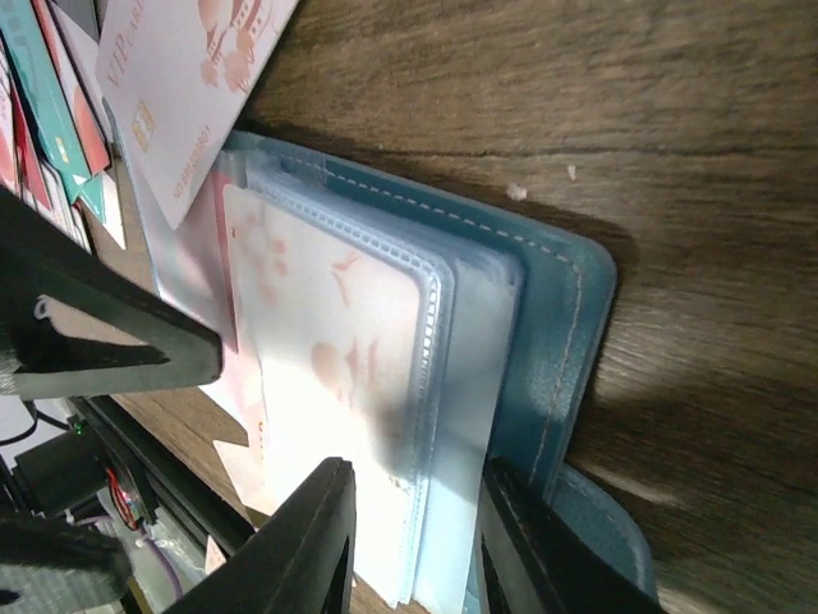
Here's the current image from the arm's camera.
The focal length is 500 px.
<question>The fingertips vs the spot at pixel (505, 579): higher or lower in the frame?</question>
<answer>higher</answer>
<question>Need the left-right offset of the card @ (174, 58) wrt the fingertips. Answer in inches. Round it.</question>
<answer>left 2 in</answer>
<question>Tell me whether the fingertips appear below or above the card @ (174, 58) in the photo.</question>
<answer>below</answer>
